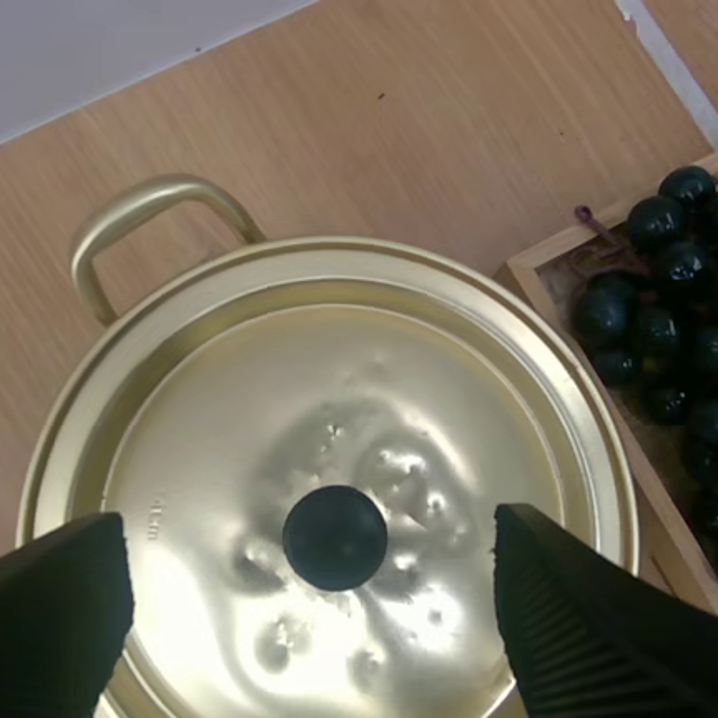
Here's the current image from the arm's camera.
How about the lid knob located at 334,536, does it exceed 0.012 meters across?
Yes
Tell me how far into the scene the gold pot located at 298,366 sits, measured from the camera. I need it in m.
0.188 meters
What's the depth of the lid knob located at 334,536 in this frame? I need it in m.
0.153 meters
